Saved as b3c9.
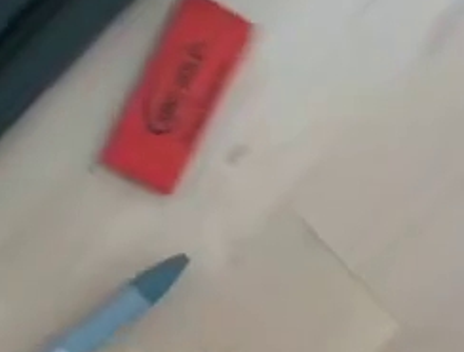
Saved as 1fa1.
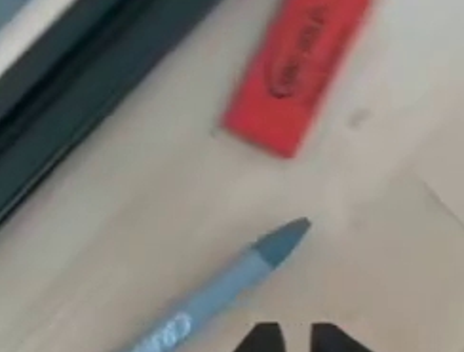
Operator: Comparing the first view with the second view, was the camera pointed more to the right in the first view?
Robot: yes
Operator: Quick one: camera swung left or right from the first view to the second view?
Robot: left
